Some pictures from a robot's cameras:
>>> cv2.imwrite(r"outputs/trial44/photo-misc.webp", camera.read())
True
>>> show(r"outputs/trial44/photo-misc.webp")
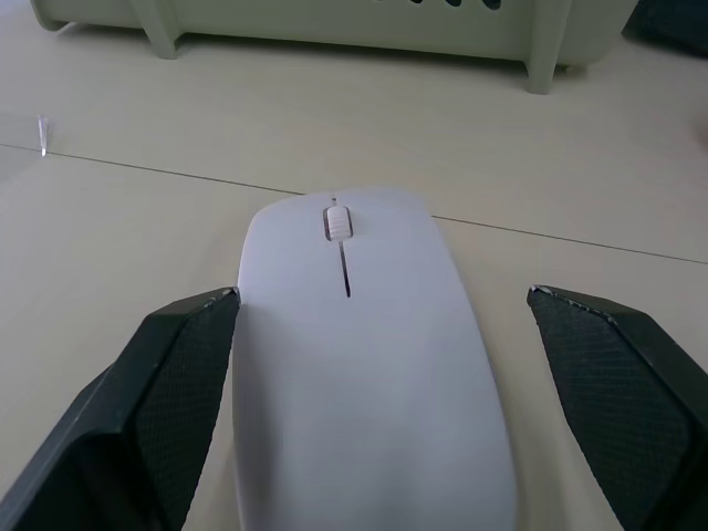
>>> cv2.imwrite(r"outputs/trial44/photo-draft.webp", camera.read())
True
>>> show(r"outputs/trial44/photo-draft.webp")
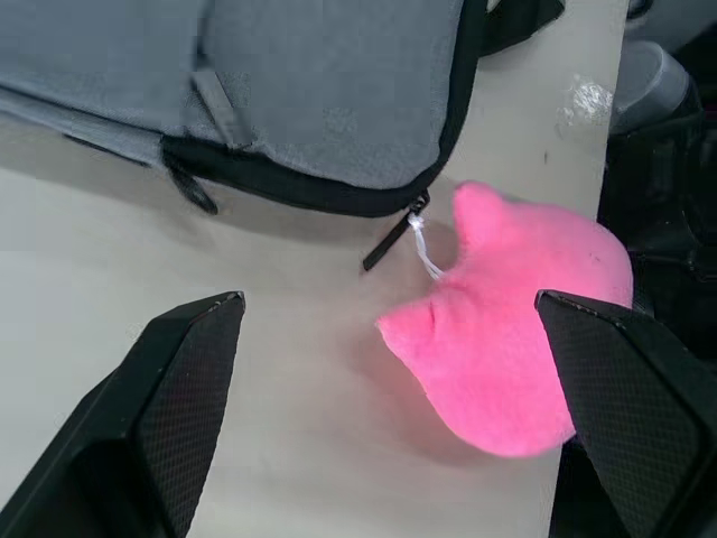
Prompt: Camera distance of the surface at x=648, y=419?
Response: 7 cm

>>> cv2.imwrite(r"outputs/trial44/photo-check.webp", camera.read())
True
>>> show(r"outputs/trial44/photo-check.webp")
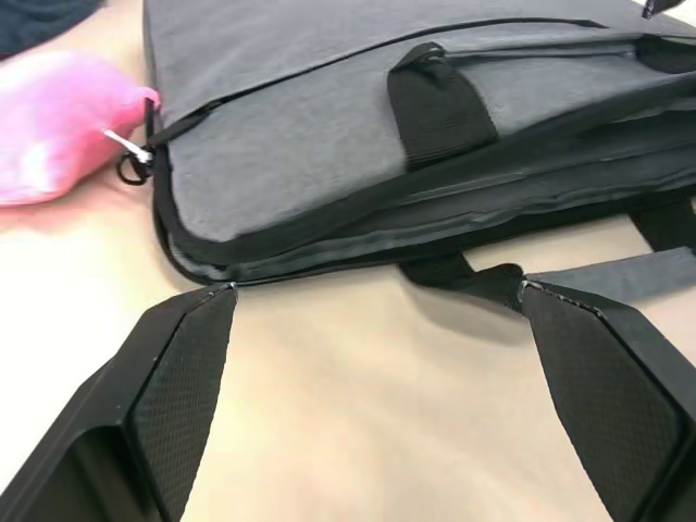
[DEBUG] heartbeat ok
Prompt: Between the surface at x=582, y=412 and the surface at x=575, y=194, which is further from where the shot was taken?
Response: the surface at x=575, y=194

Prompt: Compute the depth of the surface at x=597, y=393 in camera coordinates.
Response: 7 cm

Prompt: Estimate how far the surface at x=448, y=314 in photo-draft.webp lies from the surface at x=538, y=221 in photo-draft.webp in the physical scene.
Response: 6 cm

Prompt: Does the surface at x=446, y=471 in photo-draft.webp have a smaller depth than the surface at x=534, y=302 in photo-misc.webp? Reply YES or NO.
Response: NO

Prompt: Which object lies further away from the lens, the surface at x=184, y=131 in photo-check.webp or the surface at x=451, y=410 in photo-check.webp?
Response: the surface at x=184, y=131 in photo-check.webp

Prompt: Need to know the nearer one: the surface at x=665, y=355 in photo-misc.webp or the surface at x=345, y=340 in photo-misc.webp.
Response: the surface at x=665, y=355 in photo-misc.webp

